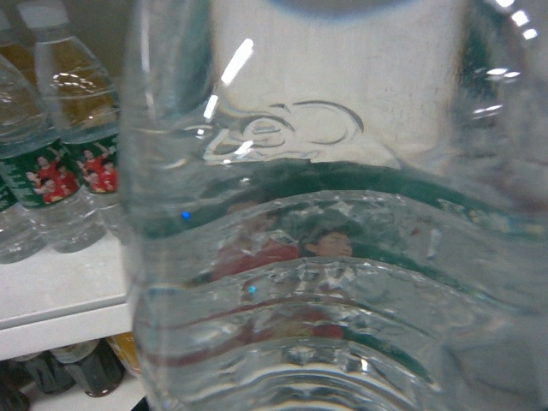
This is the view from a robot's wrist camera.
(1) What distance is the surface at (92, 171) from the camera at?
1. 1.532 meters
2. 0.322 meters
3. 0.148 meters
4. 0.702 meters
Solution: 2
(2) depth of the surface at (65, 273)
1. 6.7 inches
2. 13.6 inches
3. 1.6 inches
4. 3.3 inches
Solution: 2
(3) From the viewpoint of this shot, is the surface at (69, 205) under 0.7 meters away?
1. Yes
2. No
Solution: 1
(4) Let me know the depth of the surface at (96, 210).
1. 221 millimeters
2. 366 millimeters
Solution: 2
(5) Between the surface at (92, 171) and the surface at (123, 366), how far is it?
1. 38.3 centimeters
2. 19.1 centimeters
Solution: 1
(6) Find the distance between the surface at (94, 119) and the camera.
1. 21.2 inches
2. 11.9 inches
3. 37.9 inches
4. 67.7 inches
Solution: 2
